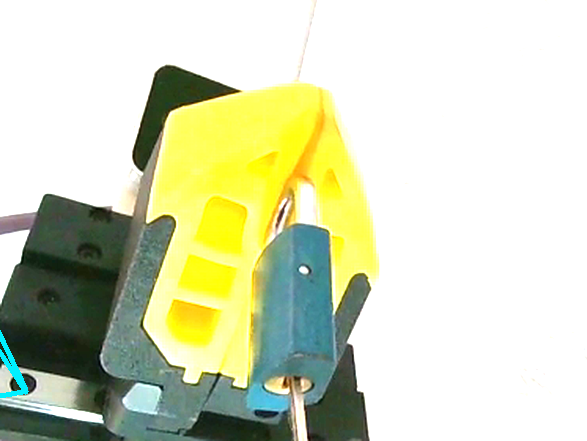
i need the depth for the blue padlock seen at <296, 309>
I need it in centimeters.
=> Roughly 9.5 centimeters.
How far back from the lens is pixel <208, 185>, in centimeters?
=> Roughly 12.0 centimeters.
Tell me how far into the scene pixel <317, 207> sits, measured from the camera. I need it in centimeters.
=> Roughly 11.7 centimeters.
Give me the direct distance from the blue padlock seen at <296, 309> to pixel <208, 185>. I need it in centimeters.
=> Roughly 3.6 centimeters.
